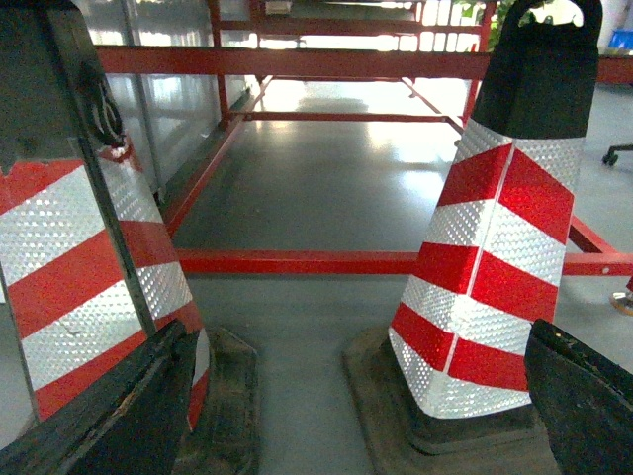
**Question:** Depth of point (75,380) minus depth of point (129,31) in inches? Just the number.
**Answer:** -26.7

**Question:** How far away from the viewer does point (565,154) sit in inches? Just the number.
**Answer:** 18.0

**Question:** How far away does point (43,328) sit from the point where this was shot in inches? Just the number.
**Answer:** 16.5

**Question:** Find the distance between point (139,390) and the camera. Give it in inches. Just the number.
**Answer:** 2.9

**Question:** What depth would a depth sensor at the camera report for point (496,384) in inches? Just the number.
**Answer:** 23.0

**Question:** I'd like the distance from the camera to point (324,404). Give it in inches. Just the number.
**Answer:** 28.5

